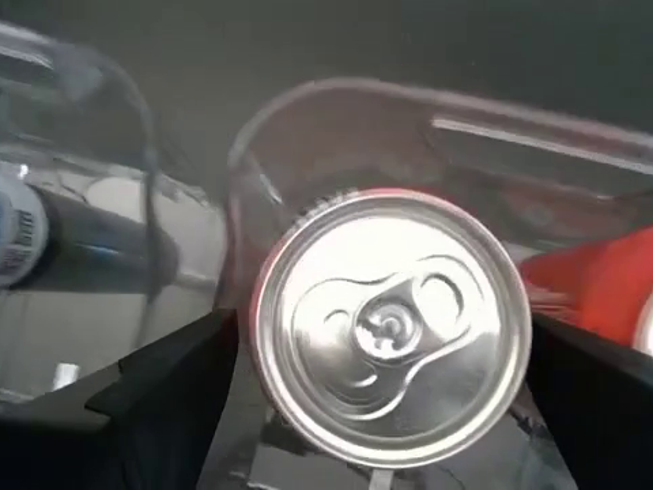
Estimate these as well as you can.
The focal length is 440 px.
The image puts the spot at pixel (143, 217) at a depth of 226 mm.
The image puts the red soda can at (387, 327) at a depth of 77 mm.
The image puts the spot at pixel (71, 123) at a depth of 236 mm.
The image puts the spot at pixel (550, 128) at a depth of 217 mm.
